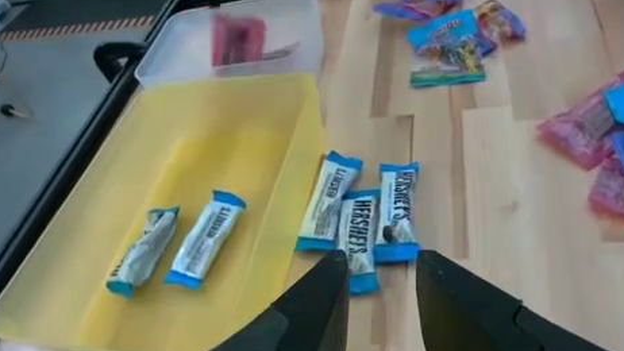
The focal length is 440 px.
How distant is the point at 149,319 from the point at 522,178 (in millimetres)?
311

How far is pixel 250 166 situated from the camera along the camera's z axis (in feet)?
1.396

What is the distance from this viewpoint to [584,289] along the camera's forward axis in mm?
264

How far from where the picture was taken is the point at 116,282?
357mm

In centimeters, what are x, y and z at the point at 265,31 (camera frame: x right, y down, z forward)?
(-5.3, -16.8, 52.3)

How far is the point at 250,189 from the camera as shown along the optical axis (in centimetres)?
40.7

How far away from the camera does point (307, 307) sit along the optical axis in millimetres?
74

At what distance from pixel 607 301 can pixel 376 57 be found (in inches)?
12.88

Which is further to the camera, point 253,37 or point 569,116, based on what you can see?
point 253,37

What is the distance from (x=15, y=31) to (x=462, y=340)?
13.486 feet

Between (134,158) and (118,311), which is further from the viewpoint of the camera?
(134,158)

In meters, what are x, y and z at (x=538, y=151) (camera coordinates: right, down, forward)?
(0.183, -0.019, 0.341)

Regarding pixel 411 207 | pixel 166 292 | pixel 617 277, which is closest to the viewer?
pixel 617 277

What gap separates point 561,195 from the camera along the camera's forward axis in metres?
0.310

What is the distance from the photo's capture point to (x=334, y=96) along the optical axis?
45.9 cm

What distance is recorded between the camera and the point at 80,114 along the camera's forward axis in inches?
93.01

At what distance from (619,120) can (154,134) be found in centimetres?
42.2

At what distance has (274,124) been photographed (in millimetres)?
442

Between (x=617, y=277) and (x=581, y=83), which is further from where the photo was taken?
(x=581, y=83)

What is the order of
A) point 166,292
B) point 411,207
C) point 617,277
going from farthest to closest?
point 166,292
point 411,207
point 617,277

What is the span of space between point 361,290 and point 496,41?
11.93 inches

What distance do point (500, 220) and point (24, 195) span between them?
2.245m

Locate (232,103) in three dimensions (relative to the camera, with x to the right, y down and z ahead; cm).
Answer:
(-7.5, -7.0, 43.2)
